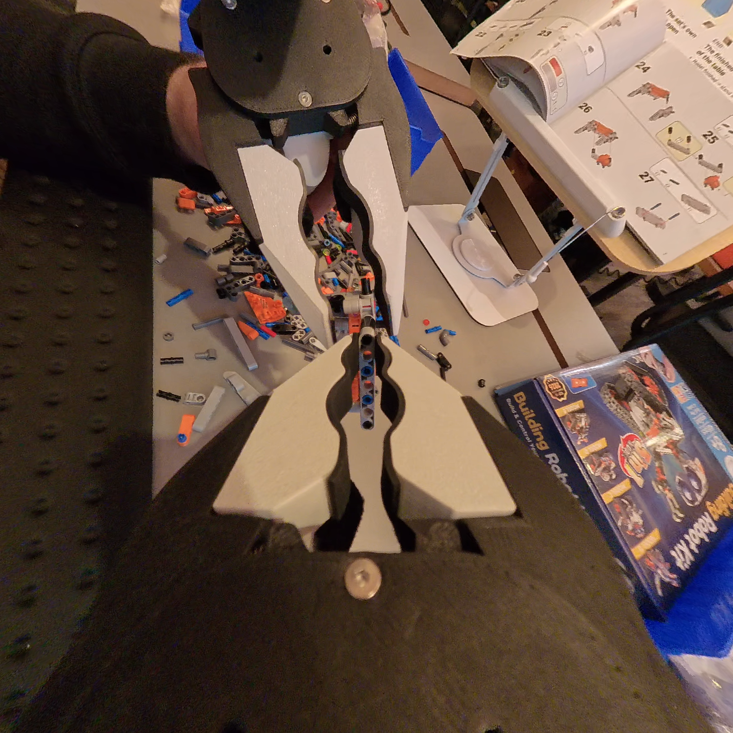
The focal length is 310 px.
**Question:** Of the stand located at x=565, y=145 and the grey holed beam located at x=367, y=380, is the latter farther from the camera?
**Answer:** No.

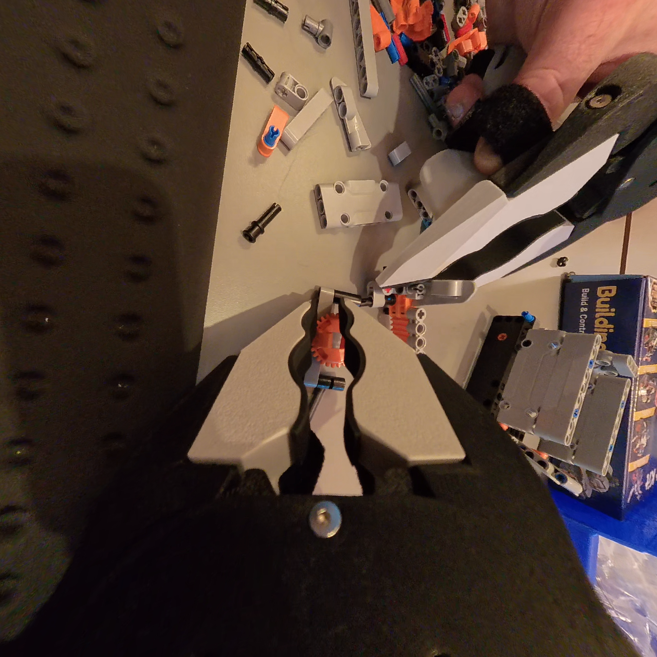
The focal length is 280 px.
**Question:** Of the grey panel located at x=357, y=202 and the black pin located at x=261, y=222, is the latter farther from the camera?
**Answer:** No.

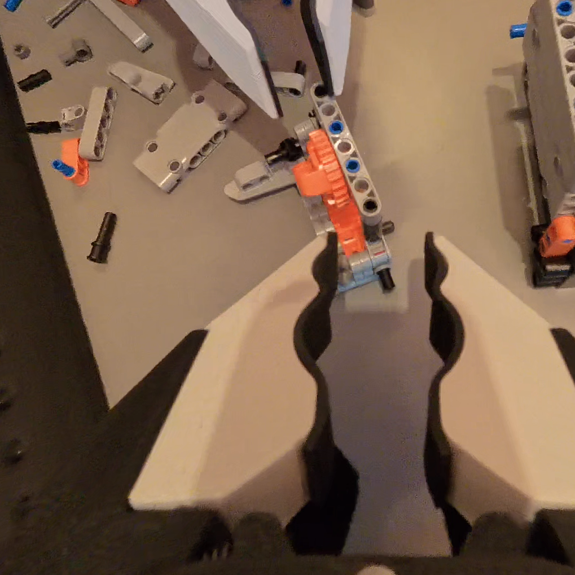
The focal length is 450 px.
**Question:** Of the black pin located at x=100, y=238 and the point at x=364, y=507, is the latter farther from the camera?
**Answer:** No.

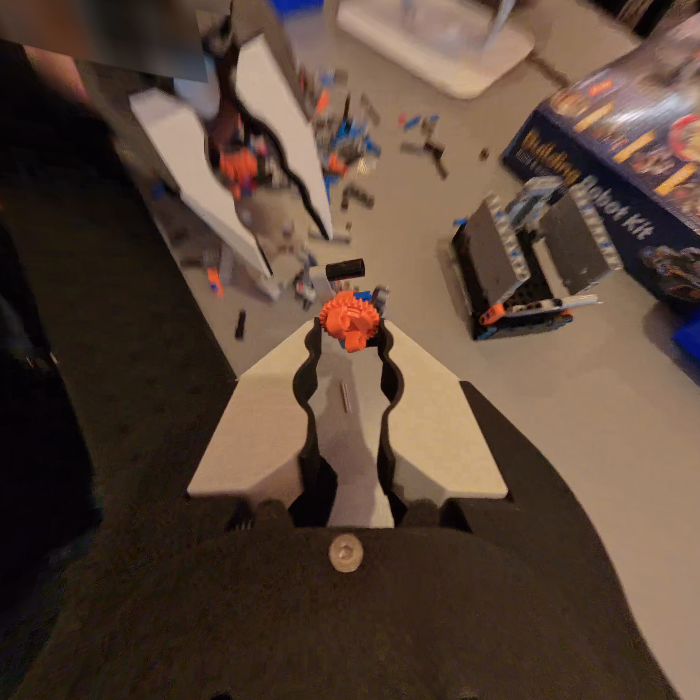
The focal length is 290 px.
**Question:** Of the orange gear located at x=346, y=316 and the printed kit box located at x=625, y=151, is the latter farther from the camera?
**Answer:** Yes.

